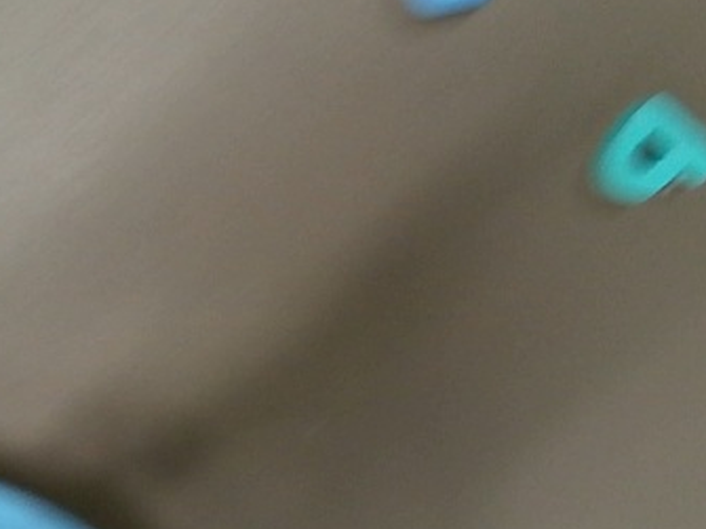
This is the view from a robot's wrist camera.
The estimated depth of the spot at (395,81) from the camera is 23.7 centimetres.
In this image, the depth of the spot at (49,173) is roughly 22.0 centimetres.
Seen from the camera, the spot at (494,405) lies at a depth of 26.0 centimetres.
